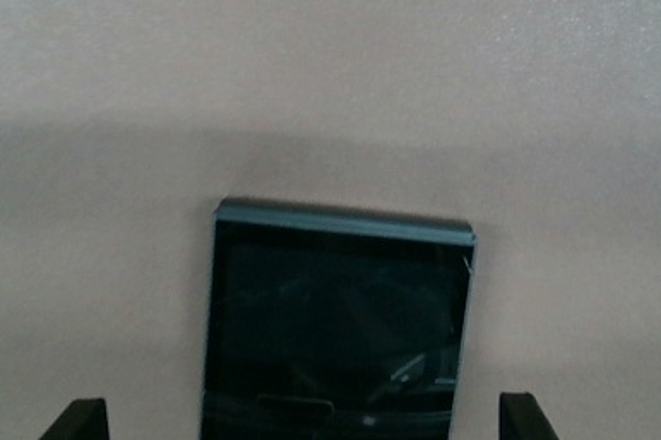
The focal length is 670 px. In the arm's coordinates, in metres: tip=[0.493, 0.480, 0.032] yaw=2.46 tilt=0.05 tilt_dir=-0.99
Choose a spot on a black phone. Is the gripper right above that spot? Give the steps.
Black phone: pixel (336, 344)
Spot straight below the gripper: (313, 366)
Offset right in the picture: about 0.006 m
Offset up in the picture: about 0.006 m
Picture right, in the arm's axes = (cos(yaw), sin(yaw)) = (cos(2.46), sin(2.46)) = (-0.777, 0.630)
Picture up, in the arm's axes = (-sin(yaw), cos(yaw)) = (-0.630, -0.777)
Move = offset right * picture right + offset up * picture up = 0.006 * (-0.777, 0.630) + 0.006 * (-0.630, -0.777) = (-0.008, -0.001) m
Goal = tip + move = (0.493, 0.480) + (-0.008, -0.001) = (0.485, 0.479) m
Length of the move = sqrt((-0.008)^2 + (-0.001)^2) = 0.008 m
Lined up (within 0.02 m)? 0.008 < 0.02, so yes
